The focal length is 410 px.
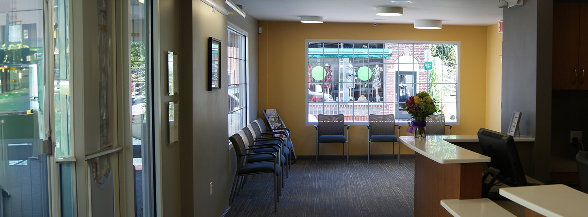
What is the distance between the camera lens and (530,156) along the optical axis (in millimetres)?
3772

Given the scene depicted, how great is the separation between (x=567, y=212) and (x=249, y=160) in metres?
3.98

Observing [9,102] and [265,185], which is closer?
[9,102]

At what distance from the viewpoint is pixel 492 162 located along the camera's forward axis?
2930 millimetres

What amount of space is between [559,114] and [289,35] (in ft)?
15.6

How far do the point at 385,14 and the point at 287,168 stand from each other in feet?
9.39

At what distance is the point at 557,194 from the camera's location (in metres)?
1.83

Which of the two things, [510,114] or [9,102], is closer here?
[9,102]

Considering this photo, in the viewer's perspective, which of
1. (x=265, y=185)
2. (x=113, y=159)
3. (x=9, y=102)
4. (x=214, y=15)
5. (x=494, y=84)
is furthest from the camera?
(x=494, y=84)

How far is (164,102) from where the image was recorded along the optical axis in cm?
321

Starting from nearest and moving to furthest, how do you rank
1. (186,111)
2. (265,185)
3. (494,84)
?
(186,111) < (265,185) < (494,84)

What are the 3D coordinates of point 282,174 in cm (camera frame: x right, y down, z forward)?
(-16, 91, 563)

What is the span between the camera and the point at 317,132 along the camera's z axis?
756cm

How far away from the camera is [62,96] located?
2.06 metres

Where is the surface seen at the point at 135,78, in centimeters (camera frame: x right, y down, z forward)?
(-108, -21, 281)

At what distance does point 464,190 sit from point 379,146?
5.19 meters

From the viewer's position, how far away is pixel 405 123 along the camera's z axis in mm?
7947

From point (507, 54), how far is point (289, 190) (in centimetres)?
319

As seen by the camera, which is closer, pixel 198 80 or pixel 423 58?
pixel 198 80

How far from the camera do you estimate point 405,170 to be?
6.86 meters

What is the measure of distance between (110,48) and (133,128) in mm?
586

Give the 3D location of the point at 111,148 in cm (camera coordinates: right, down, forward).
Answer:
(-109, 24, 246)

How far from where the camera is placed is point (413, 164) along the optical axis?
24.0 feet
